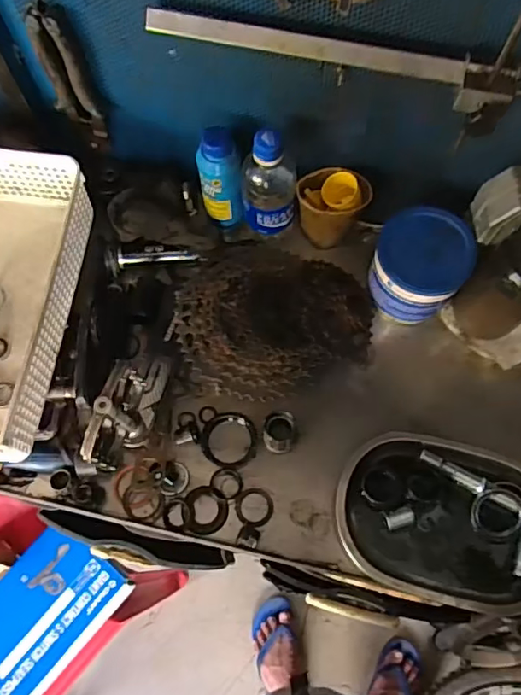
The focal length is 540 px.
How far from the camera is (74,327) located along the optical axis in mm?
608

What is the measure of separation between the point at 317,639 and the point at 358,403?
895 mm

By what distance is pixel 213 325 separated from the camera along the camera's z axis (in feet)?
2.017

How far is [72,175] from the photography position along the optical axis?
0.583m

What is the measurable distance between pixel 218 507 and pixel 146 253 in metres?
0.307

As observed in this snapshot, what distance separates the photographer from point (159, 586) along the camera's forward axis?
1.278 meters

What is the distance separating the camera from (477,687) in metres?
1.089

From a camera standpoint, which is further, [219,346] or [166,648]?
[166,648]

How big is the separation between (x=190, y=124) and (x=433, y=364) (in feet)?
1.287

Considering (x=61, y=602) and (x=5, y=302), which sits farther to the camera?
(x=61, y=602)

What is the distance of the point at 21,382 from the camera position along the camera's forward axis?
504 millimetres

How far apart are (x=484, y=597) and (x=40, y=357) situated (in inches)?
19.44

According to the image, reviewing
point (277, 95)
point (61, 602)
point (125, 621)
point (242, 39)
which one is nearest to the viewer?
point (242, 39)

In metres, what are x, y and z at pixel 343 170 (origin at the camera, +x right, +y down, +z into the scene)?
(0.092, -0.196, 0.598)

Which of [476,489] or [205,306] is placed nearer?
[476,489]

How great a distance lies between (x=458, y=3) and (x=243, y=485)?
0.479 meters

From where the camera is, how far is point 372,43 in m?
0.465

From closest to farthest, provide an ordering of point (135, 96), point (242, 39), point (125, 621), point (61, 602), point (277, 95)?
point (242, 39)
point (277, 95)
point (135, 96)
point (61, 602)
point (125, 621)

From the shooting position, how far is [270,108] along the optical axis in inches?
21.78

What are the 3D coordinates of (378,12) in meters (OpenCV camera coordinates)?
(0.096, -0.272, 0.438)

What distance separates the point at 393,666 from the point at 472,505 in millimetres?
836

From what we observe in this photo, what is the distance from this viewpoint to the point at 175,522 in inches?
22.22

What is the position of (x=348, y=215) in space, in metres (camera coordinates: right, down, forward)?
(0.098, -0.148, 0.606)
